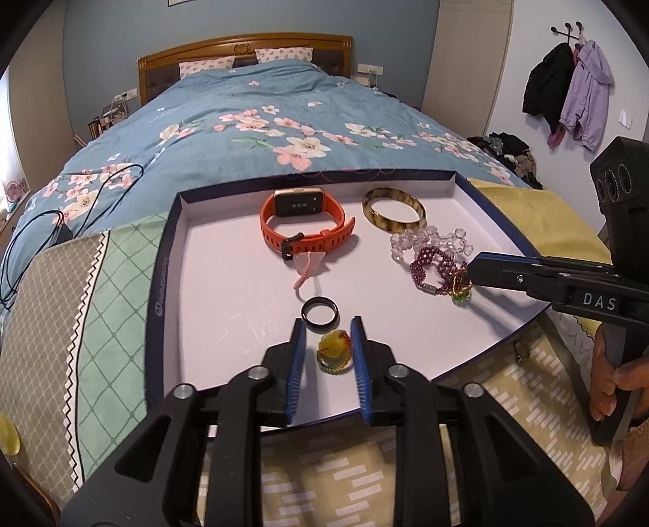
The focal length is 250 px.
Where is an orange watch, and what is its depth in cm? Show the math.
Pixel: (291, 202)
Edges: (261, 229), (344, 213)
Size in the image = sqrt((344 - 261)**2 + (229 - 213)**2) = 85 px
Real size ~ 6.6 cm
Distance from the camera = focal length * real size / size in the image = 250 * 6.6 / 85 = 19.4 cm
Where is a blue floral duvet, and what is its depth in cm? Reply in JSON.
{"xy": [276, 118], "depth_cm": 63.1}
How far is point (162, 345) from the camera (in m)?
0.10
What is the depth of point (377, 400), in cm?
6.9
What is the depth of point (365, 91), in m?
1.19
